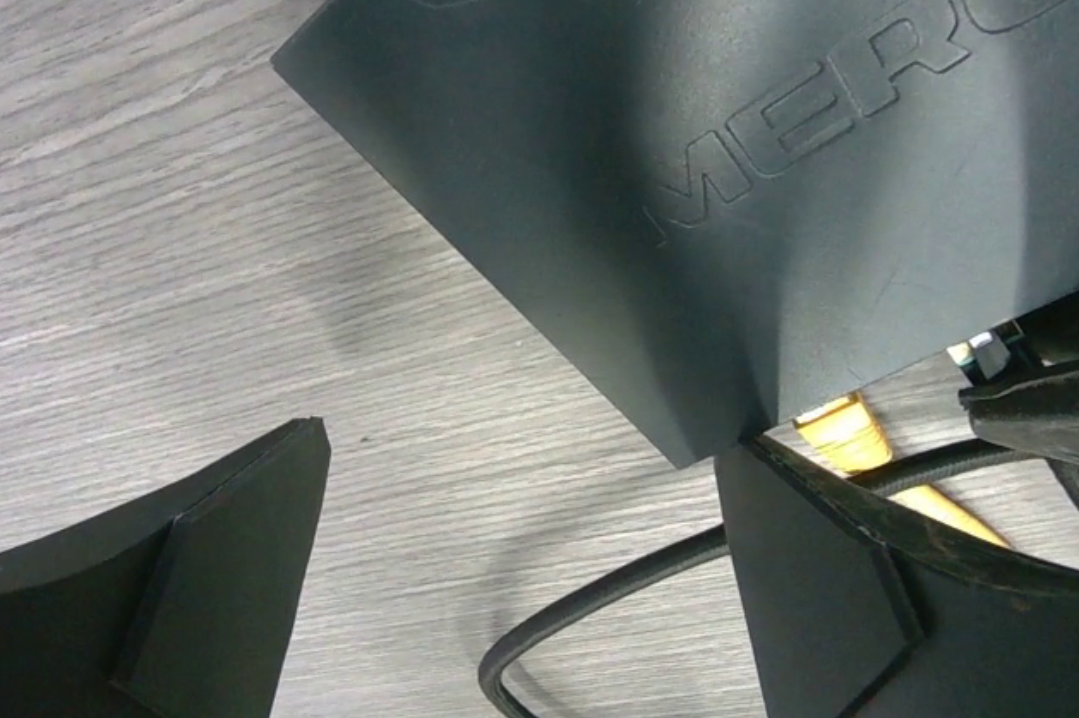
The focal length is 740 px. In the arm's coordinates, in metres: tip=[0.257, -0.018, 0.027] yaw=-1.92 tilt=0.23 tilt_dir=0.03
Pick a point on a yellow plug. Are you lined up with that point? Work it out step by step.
Yellow plug: at (841, 430)
Spot straight below the gripper: (522, 375)
Gap right in the image ≈ 0.070 m
Gap up in the image ≈ -0.008 m
Image right, in the arm's axes = (cos(yaw), sin(yaw)) = (cos(-1.92), sin(-1.92)) = (-0.342, -0.940)
Image up, in the arm's axes = (-sin(yaw), cos(yaw)) = (0.940, -0.342)
Move = gap right × image right + gap up × image up = 0.070 × (-0.342, -0.940) + (-0.008) × (0.940, -0.342) = (-0.031, -0.063) m
Target = tip + move = (0.257, -0.018) + (-0.031, -0.063) = (0.226, -0.081) m
Length of the move = √((-0.031)² + (-0.063)²) = 0.070 m
Lined up (within 0.02 m)? 0.070 ≥ 0.02, so no
